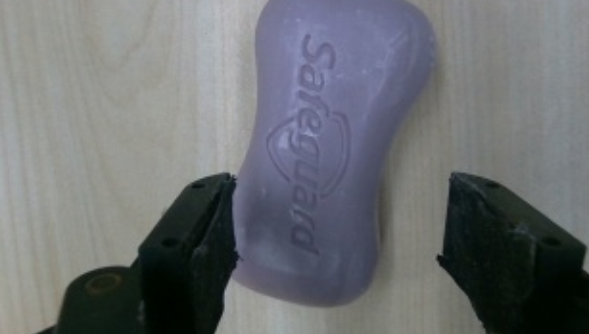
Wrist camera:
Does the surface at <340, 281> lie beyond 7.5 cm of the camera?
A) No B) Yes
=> B
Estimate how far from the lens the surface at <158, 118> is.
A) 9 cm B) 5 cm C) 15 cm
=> C
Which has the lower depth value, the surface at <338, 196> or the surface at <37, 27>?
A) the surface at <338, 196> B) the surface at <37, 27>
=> A
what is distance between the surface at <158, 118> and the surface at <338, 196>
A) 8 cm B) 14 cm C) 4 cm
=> A
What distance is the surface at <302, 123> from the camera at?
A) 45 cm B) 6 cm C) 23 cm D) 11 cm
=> D
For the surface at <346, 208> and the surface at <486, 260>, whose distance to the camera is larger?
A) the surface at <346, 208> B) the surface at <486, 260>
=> A
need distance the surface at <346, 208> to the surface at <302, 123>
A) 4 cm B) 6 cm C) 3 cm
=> C
